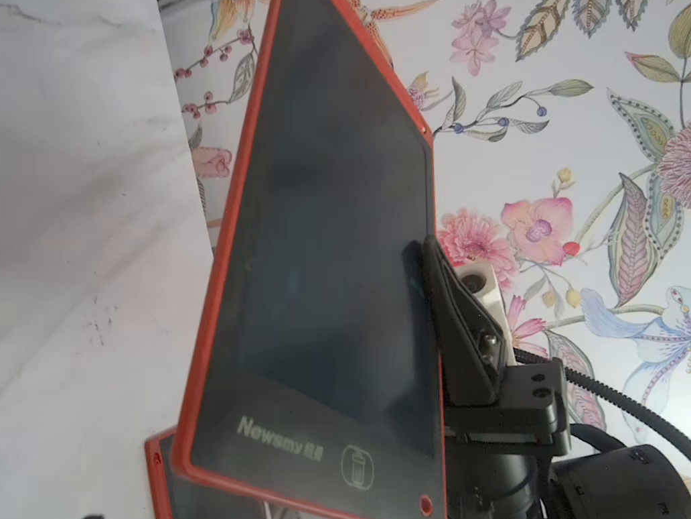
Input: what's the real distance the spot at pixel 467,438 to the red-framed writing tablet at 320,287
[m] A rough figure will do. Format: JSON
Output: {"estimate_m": 0.12}
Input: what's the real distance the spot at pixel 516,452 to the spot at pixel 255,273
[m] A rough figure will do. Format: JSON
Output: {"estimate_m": 0.16}
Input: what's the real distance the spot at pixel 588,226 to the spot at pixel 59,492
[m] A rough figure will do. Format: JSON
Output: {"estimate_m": 0.64}
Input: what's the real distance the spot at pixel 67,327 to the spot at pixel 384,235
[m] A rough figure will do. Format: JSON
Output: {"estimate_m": 0.22}
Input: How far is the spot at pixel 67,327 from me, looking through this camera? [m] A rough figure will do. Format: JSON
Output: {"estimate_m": 0.28}
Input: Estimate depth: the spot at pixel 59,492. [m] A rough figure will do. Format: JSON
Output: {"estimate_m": 0.24}
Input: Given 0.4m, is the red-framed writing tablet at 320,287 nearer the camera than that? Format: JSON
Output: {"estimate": true}
